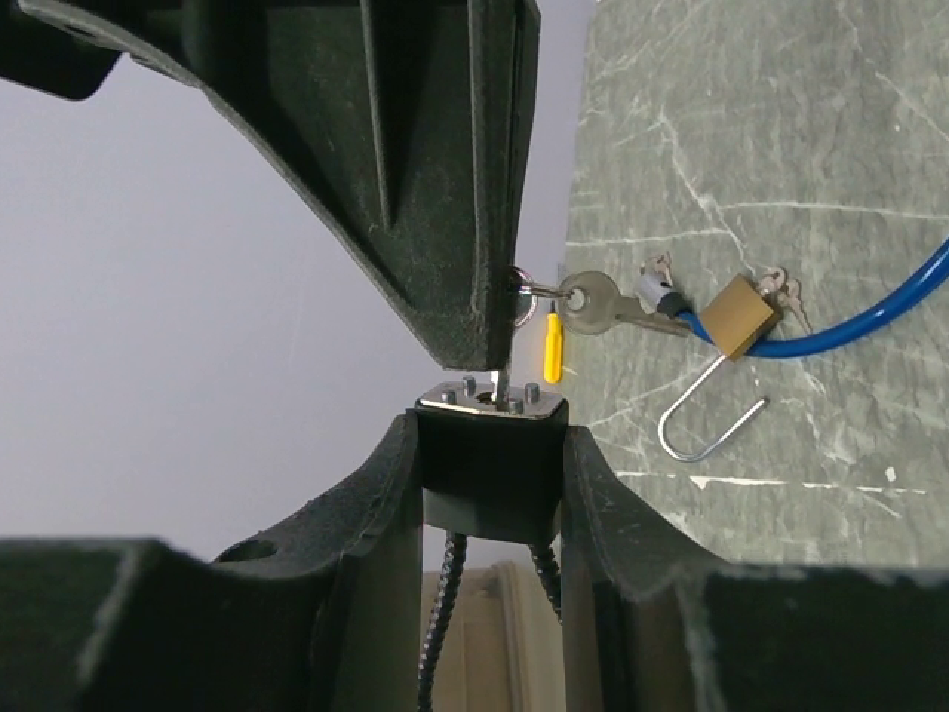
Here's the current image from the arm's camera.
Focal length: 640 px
To reach the padlock from the image centre, should the gripper move towards or away from the image's right edge?
Answer:
towards
Does a push to the left in the image carry the padlock away from or toward the silver key at pixel 592,304?
Answer:
toward
Suppose both were swapped for identical balls at the same spots. Which ball would appear tinier, the padlock or the silver key at pixel 592,304?
Answer:
the padlock
Assuming the padlock and the silver key at pixel 592,304 were identical in real size, which would cover more pixels, the silver key at pixel 592,304 or the padlock?
Answer:
the silver key
